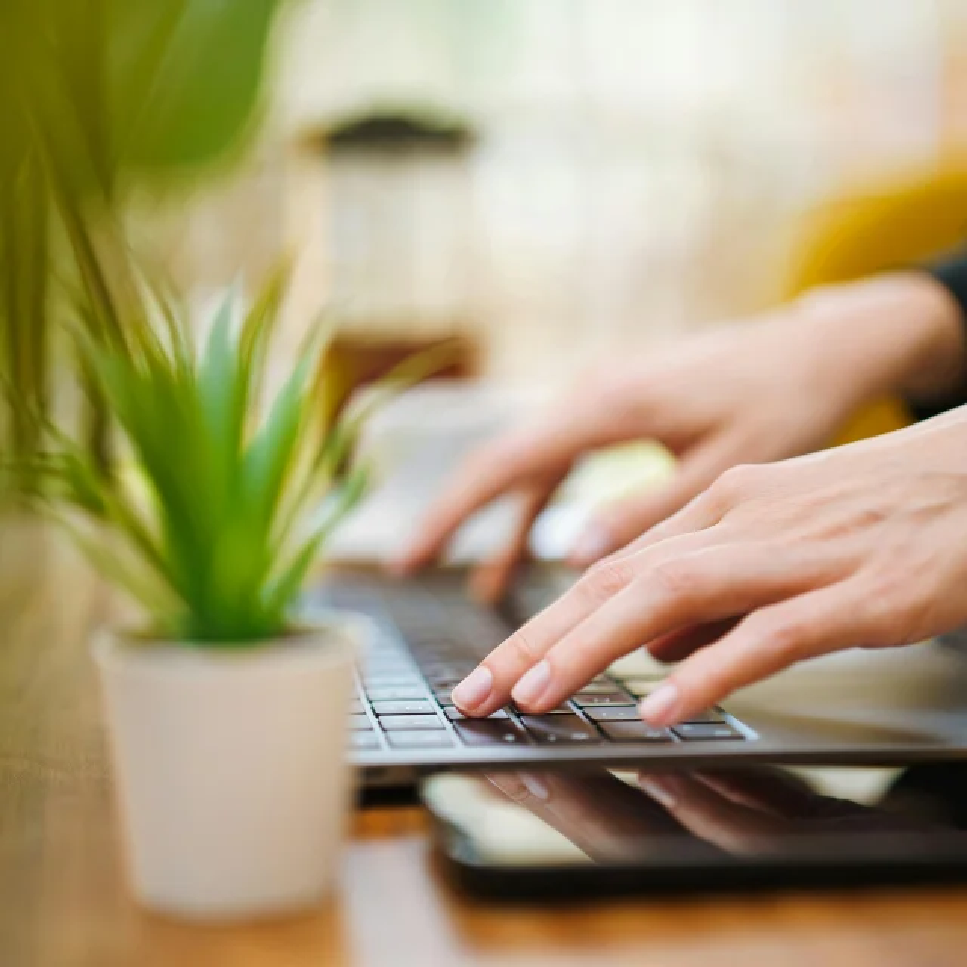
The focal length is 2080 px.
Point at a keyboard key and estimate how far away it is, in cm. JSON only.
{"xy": [559, 730], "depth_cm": 51.2}
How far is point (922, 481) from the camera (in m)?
0.56
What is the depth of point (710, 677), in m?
0.50
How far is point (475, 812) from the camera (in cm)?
44.5
